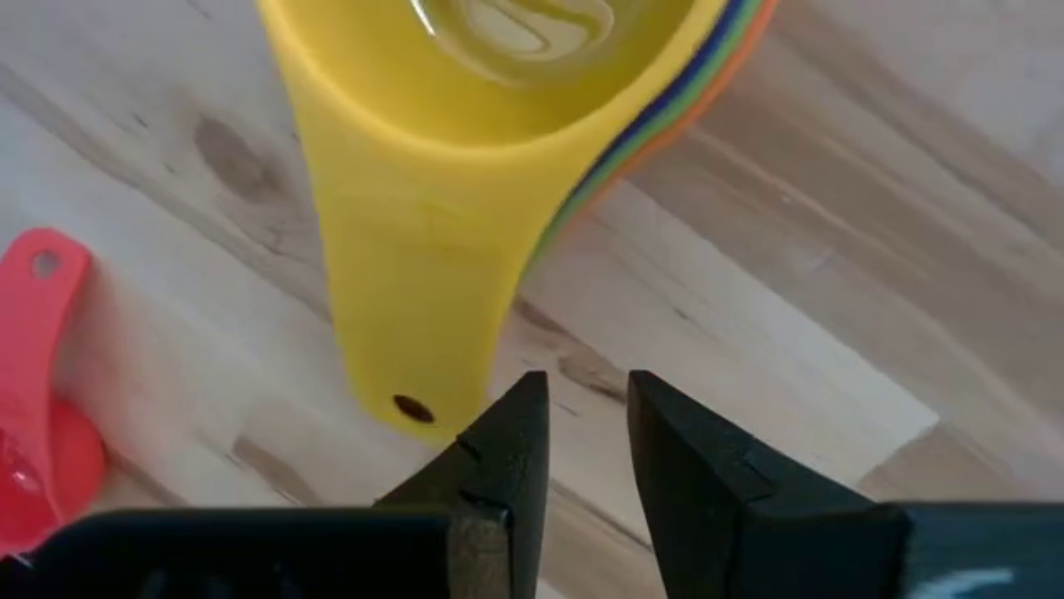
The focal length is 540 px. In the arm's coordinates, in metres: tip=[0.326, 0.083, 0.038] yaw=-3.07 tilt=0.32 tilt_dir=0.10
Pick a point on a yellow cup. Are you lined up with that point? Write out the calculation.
Yellow cup: at (419, 193)
Where the gripper would land: (632, 311)
Gap right in the picture ≈ -0.024 m
Gap up in the picture ≈ 0.042 m
Picture right, in the arm's axes = (cos(yaw), sin(yaw)) = (cos(-3.07), sin(-3.07)) = (-0.997, -0.072)
Picture up, in the arm's axes = (-sin(yaw), cos(yaw)) = (0.072, -0.997)
Move = gap right × picture right + gap up × picture up = -0.024 × (-0.997, -0.072) + 0.042 × (0.072, -0.997) = (0.027, -0.040) m
Target = tip + move = (0.326, 0.083) + (0.027, -0.040) = (0.353, 0.043) m
Distance to move = √(0.027² + (-0.040)²) = 0.048 m
Lined up (within 0.02 m)? 0.048 ≥ 0.02, so no
